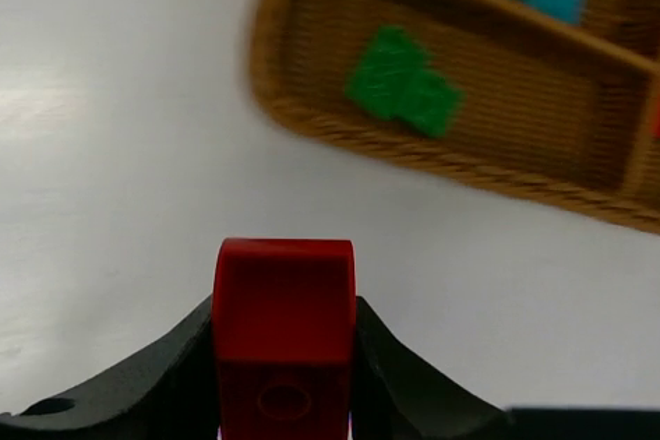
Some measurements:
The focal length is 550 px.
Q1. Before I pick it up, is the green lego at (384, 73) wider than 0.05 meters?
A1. Nope

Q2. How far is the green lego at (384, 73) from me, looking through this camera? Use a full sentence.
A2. As far as I can tell, the green lego at (384, 73) is 0.333 meters from the camera.

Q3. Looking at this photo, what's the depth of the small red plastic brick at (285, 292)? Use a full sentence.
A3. The camera depth at the small red plastic brick at (285, 292) is 0.122 meters.

